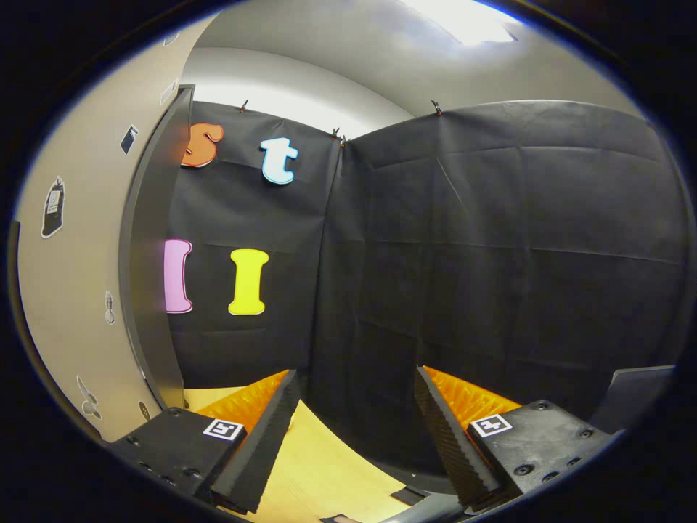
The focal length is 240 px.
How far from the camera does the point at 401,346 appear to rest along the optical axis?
30.56 inches

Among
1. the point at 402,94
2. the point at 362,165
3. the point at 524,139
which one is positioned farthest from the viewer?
the point at 402,94

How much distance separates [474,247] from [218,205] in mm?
946

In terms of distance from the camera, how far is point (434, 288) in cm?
71.3

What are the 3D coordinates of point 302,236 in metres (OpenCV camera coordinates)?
(-0.219, -0.135, 1.080)

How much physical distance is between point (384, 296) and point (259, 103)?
4.032ft

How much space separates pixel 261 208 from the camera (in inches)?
36.80

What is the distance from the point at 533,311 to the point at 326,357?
934 mm

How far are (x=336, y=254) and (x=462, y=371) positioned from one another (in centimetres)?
76.7

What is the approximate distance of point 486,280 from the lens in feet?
1.947

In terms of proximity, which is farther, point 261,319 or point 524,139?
point 261,319

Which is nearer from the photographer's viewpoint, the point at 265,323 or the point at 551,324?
the point at 551,324

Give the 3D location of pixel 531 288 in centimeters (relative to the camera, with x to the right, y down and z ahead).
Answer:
(50.5, 8.2, 49.2)

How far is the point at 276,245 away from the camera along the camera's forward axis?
998 mm

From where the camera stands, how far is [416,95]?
1.696 meters

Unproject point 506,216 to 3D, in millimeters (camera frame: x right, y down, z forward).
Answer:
(466, -156, 563)

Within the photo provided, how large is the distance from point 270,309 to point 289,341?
212mm

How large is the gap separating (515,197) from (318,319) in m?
1.030

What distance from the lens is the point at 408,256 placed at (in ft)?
2.627

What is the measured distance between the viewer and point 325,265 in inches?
44.20

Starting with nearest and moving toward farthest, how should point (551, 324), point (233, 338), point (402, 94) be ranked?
point (551, 324) → point (233, 338) → point (402, 94)

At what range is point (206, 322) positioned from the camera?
0.798m

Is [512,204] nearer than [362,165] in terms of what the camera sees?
Yes
